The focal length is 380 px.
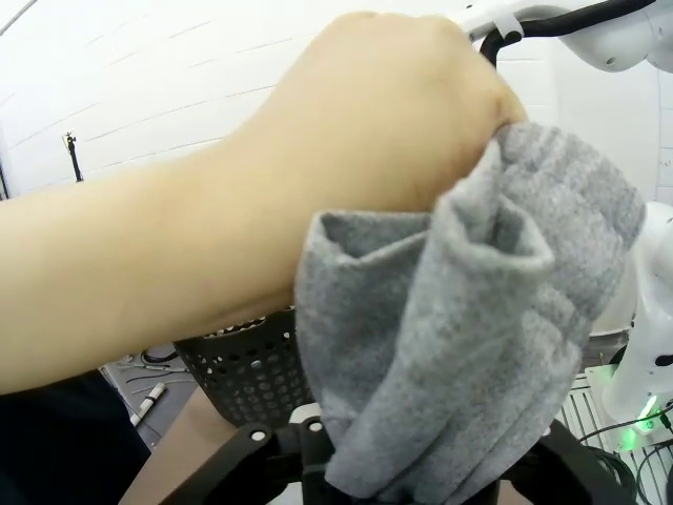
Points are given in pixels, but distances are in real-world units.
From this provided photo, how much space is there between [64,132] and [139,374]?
4.990ft

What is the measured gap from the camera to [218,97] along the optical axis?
157.1cm

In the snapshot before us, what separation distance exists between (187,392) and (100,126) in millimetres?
1526

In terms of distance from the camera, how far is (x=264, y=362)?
467 millimetres

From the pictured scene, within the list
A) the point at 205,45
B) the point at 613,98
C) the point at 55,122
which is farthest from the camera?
the point at 55,122

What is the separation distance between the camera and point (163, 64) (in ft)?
5.03

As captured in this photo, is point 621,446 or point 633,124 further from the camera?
point 633,124

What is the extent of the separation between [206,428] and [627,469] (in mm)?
696

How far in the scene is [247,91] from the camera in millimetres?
1538

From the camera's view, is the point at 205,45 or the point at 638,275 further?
the point at 205,45

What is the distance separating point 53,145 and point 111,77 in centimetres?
69.9

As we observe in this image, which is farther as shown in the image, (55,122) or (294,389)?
(55,122)

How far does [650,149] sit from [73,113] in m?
2.95

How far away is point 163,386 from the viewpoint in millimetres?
1812

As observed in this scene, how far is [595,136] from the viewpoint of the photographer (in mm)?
1228

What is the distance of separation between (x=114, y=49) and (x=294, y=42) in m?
1.00

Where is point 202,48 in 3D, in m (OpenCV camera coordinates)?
(-0.602, -0.946, 1.473)

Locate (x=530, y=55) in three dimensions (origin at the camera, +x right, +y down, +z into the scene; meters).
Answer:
(0.807, -0.833, 1.265)

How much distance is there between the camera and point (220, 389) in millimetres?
469

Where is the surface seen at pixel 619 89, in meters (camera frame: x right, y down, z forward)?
(1.147, -0.673, 1.108)

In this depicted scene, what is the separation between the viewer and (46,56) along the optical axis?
5.165 ft

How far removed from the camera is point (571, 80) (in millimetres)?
1167

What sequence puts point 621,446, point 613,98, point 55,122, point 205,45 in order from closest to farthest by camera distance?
point 621,446, point 613,98, point 205,45, point 55,122
